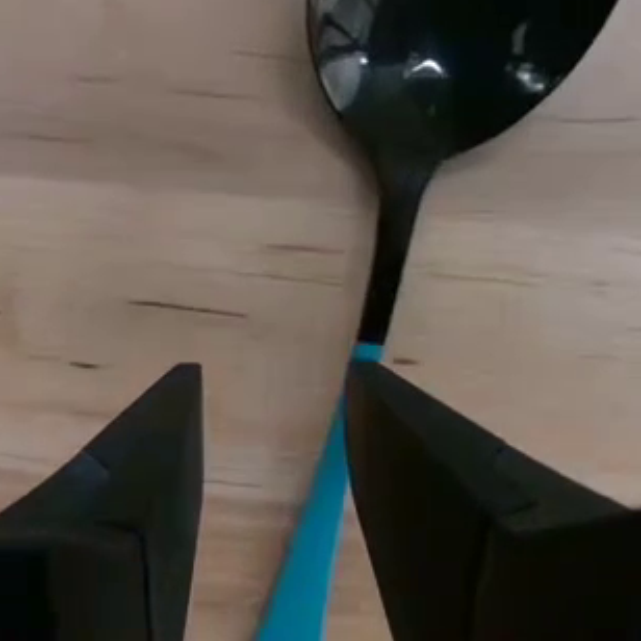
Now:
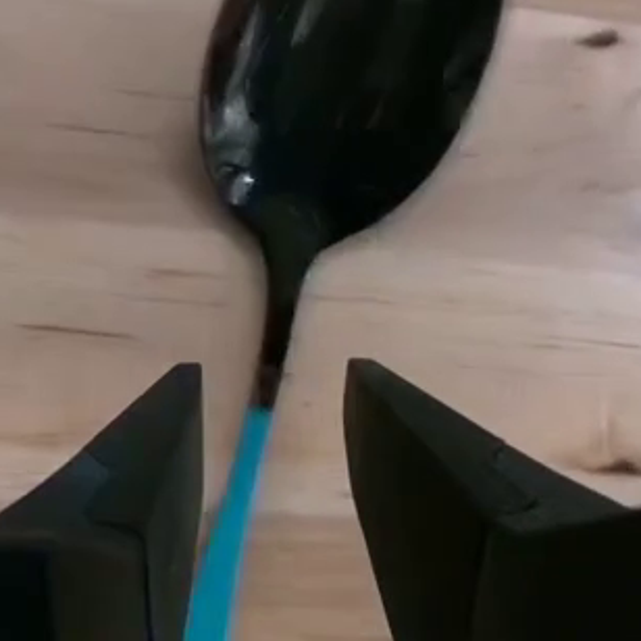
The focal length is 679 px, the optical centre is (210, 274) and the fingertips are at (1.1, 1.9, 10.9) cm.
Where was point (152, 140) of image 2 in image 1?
[280, 104]
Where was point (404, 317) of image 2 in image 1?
[542, 298]
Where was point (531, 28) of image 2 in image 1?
out of view
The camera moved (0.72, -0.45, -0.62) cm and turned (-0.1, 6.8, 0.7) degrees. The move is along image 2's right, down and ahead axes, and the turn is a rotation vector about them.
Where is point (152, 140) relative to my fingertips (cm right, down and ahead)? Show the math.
Match in image 1: (280, 104)
Lens distortion: small
With the camera's turn undone = (280, 104) rotated by (0.1, -6.8, -0.7) degrees = (197, 103)
Shift in x = 197 - 152 = 45 px
Pixels from centre = 197 - 210 = -13 px
Depth = (focal length * move right - pixels from centre * move ahead) / shift = (679 * 0.72 - (-13) * (-0.62)) / 45 = (488.88 - 8.06) / 45 = 480.82 / 45 = 10.7 cm
Right of the camera = (x - centre x) * depth / focal length = (152 - 210) * 10.7 / 679 = -0.9 cm
Down from the camera = (y - centre y) * depth / focal length = (140 - 274) * 10.7 / 679 = -2.1 cm
From the fingertips = (right, down, depth) - fingertips = (-0.9, -2.1, 10.7) - (1.1, 1.9, 10.9) = (-2.0, -4.0, -0.2) cm
Between the fingers? no
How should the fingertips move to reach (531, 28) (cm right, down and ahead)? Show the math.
Match in image 1: out of view, so can't triangulate
Depth: about 11.4 cm
Right of the camera = (x - centre x) * depth / focal length = (531 - 210) * 11.4 / 679 = 5.4 cm
Down from the camera = (y - centre y) * depth / focal length = (28 - 274) * 11.4 / 679 = -4.1 cm
From the fingertips = (right, down, depth) - fingertips = (5.4, -4.1, 11.4) - (1.1, 1.9, 10.9) = (4.3, -6.0, 0.5) cm
Between the fingers? no
